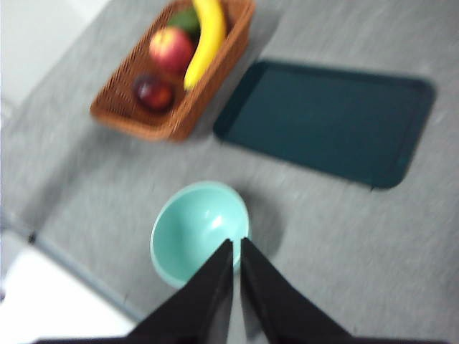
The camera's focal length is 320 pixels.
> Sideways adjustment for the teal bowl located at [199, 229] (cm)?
4.6 centimetres to the left
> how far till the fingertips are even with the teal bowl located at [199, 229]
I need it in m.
approx. 0.257 metres
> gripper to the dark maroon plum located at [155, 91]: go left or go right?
left
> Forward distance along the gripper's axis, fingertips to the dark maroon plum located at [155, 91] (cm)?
approx. 41.6 centimetres
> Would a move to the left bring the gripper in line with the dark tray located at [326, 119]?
no
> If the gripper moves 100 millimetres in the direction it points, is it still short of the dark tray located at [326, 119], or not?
yes
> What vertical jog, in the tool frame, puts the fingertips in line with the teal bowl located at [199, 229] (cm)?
14.9 centimetres down
